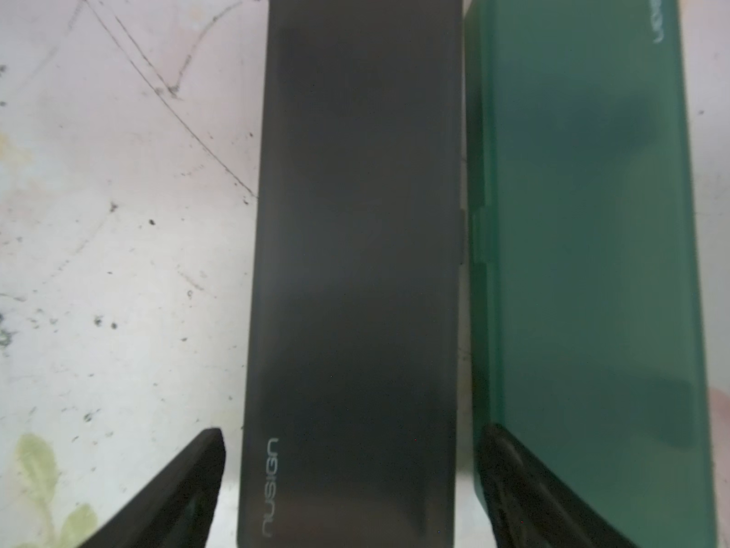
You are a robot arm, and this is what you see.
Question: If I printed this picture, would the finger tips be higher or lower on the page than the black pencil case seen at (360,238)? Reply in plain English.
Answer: The finger tips are lower in the picture.

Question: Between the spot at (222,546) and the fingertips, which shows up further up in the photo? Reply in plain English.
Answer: In the photo, the fingertips appear further up.

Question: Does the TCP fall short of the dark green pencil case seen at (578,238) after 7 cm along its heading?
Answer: no

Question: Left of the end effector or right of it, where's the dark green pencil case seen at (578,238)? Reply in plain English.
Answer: That's right.

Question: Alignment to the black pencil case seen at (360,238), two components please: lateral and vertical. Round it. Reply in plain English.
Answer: Shift it 0 cm to the right and 5 cm up.

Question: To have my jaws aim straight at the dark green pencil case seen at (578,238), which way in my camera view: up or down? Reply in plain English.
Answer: Head up to aim at the dark green pencil case seen at (578,238).

